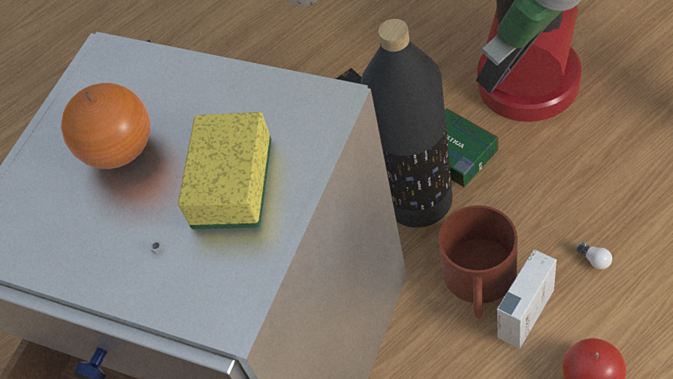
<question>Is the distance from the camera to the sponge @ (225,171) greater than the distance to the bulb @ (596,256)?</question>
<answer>no</answer>
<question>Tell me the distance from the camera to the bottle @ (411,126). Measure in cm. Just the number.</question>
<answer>96.6</answer>
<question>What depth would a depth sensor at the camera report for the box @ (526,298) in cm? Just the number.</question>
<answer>97.5</answer>
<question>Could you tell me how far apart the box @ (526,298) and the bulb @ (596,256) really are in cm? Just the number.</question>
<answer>12.9</answer>
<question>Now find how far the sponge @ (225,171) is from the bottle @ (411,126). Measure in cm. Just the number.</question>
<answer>29.4</answer>
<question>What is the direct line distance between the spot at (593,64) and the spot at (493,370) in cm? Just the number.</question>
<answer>47.1</answer>
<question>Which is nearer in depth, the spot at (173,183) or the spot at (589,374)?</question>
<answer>spot at (173,183)</answer>
